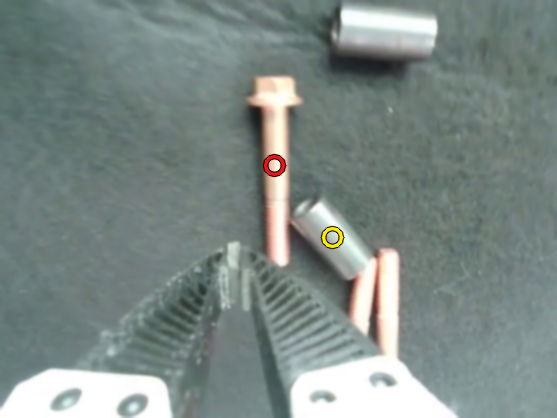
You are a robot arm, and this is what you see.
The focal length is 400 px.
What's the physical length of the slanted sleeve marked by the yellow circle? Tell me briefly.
36 mm end to end.
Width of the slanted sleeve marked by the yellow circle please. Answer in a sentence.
That'd be about 17 mm.
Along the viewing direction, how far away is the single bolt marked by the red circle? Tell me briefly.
About 148 mm.
